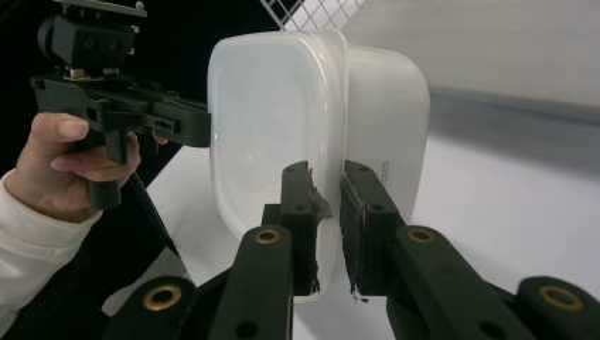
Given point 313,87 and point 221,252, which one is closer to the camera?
point 313,87

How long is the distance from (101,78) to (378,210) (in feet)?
0.759

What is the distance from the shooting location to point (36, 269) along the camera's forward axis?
287 mm

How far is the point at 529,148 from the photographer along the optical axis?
0.223 m

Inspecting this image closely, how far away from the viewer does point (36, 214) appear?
10.12 inches

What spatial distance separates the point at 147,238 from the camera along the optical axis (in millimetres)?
1358

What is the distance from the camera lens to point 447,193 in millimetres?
240

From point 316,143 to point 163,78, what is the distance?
107.7cm

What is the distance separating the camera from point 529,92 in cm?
22.8

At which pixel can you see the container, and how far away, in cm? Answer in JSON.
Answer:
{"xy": [283, 121], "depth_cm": 13.6}

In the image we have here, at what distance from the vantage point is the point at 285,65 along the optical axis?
0.124m

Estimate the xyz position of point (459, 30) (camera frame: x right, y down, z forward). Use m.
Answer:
(0.159, -0.139, 0.304)

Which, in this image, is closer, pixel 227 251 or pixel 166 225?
pixel 227 251

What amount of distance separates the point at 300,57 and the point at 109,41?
0.181 m

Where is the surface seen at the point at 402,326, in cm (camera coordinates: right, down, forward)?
(2.3, 3.4, 6.7)

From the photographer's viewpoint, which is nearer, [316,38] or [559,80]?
[316,38]

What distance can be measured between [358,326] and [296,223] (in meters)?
0.188

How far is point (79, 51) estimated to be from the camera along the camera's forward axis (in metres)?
0.205
